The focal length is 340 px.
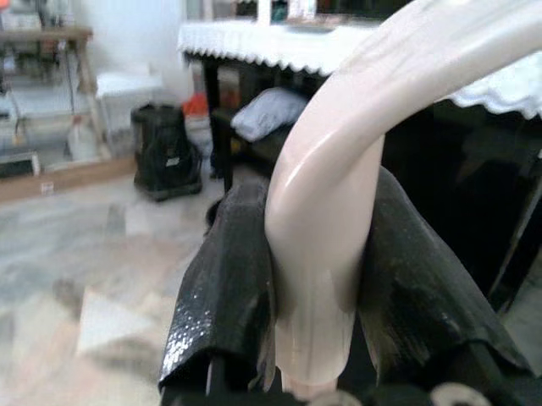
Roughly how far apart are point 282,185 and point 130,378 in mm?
958

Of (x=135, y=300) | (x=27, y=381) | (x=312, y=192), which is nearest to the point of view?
(x=312, y=192)

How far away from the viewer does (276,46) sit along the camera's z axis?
104.4 centimetres

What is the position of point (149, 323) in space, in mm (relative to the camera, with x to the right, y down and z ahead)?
(-344, 366, 969)

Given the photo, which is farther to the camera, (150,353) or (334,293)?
(150,353)

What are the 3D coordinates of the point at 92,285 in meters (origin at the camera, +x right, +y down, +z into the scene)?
(-0.571, 0.291, 1.096)

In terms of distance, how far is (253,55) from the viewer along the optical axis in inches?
45.35

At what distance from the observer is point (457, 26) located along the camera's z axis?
0.066 metres

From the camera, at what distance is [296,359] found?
88 millimetres

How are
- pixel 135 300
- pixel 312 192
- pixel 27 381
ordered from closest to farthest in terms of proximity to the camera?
pixel 312 192, pixel 27 381, pixel 135 300

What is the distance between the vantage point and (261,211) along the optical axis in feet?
0.235

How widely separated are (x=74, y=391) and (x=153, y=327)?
222mm

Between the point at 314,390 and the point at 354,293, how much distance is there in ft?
0.130

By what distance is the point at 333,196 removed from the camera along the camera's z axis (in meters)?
0.058

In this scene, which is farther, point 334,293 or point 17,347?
point 17,347

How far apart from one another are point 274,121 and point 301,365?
99.2cm

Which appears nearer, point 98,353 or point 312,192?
point 312,192

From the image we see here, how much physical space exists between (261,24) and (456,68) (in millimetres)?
1224

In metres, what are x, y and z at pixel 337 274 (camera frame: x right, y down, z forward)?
(0.013, 0.016, 0.069)

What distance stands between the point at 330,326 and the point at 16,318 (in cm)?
121.1

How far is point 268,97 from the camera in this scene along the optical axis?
110.6 centimetres

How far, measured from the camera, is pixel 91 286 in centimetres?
109.6

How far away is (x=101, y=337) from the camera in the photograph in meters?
0.930
